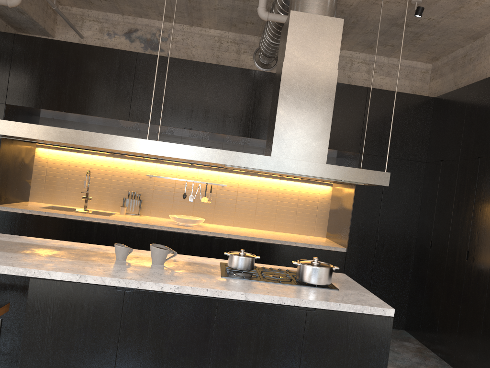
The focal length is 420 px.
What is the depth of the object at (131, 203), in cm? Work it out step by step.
Opposite edges: (131, 191), (131, 215)
Real size ≈ 34.3 cm
Size in the image = 215 − 191 = 24 px
Depth = focal length × real size ÷ size in the image = 420 × 34.3 ÷ 24 = 600.2 cm
